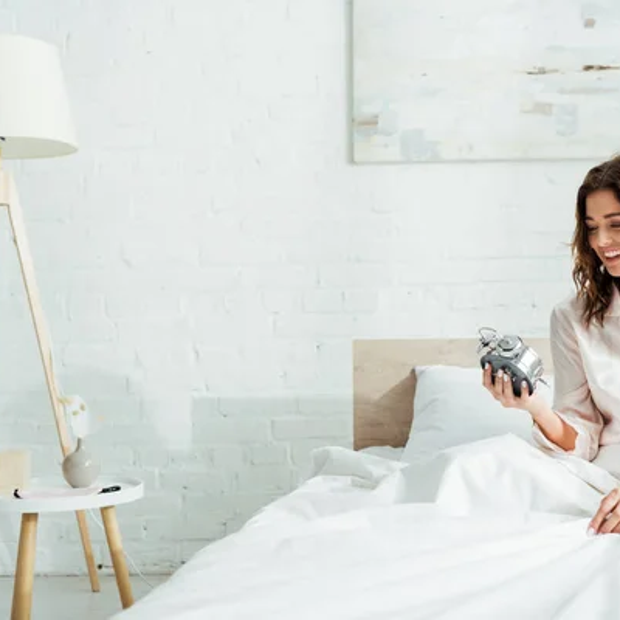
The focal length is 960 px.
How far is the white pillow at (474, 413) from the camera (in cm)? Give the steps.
Endpoints: (410, 425), (533, 425)
Real size ≈ 32.1 cm
Apparent size = 533 - 410 = 123 px
Depth = focal length · real size / apparent size = 960 · 32.1 / 123 = 250.5 cm
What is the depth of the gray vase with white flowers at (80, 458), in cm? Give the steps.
Endpoints: (79, 396), (79, 488)
Real size ≈ 23.5 cm
Apparent size = 488 - 396 = 92 px
Depth = focal length · real size / apparent size = 960 · 23.5 / 92 = 245.2 cm
